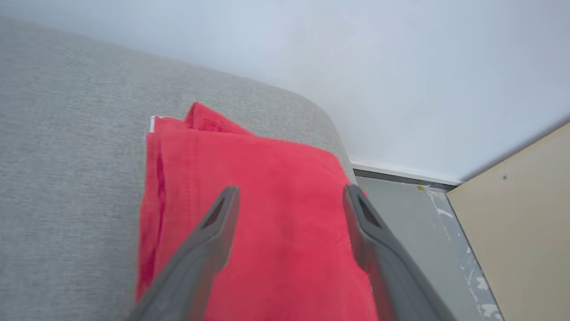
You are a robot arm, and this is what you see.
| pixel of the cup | not visible |
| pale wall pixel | 385,54 |
